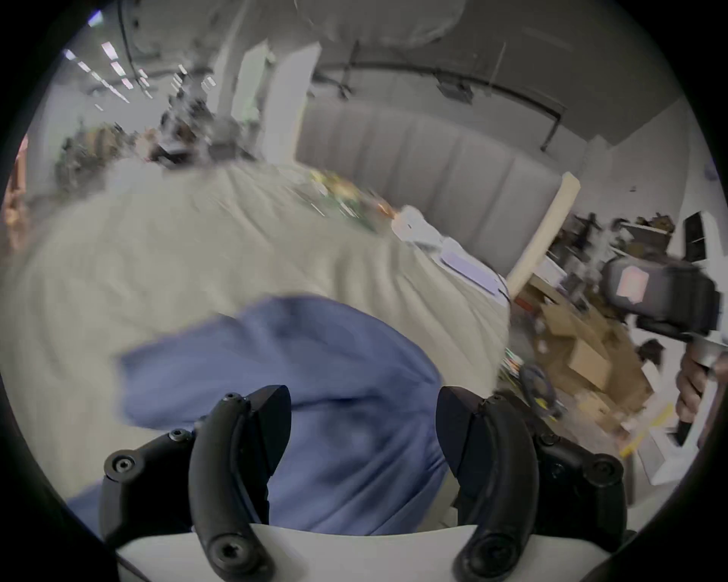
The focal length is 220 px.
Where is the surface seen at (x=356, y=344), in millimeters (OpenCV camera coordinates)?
(-8, 56, 225)

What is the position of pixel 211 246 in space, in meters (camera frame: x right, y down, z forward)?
(-0.246, -0.073, 0.286)

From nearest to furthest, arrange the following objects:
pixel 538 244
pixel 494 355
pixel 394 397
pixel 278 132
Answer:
pixel 394 397, pixel 494 355, pixel 538 244, pixel 278 132

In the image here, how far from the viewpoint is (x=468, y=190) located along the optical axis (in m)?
0.541

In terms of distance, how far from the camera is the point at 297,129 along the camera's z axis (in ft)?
2.701

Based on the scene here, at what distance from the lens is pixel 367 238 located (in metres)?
0.463

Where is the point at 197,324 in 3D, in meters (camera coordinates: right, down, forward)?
(-0.183, 0.036, 0.190)

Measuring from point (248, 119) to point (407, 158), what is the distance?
3.418m

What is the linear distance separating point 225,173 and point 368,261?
0.640 metres

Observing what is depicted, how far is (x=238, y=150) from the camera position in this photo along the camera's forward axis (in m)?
2.702

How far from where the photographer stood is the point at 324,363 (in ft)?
0.647

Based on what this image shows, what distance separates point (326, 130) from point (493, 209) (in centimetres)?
72.2

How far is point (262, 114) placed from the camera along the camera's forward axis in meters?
2.355

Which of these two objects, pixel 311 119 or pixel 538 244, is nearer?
pixel 538 244

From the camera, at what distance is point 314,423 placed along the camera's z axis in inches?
6.18

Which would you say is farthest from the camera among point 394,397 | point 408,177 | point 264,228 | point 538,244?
point 408,177

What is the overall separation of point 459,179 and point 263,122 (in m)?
3.439

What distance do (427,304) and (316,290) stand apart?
0.583 ft

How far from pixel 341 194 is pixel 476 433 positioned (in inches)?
22.07

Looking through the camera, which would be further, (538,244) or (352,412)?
(538,244)

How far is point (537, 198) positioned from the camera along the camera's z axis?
0.428 m

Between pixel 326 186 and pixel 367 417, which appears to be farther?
pixel 326 186

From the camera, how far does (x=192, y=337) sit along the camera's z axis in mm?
175
